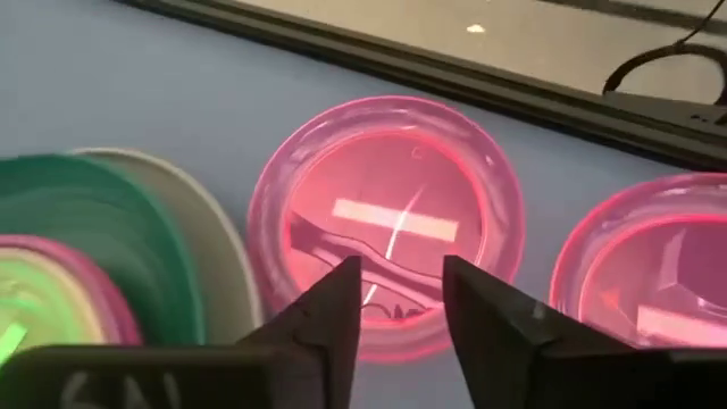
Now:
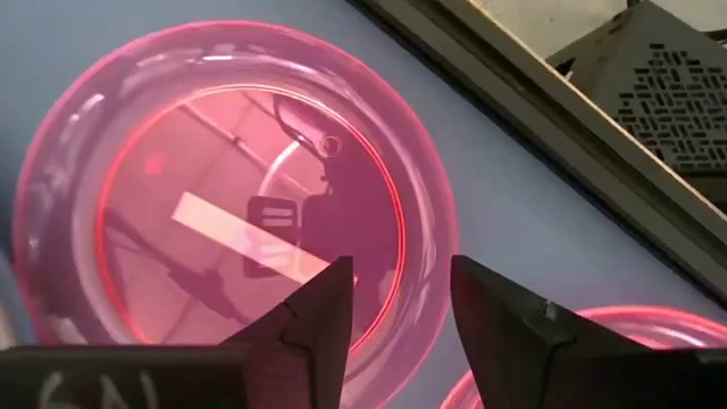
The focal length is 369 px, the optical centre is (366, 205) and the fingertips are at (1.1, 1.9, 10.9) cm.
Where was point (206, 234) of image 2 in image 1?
[353, 218]
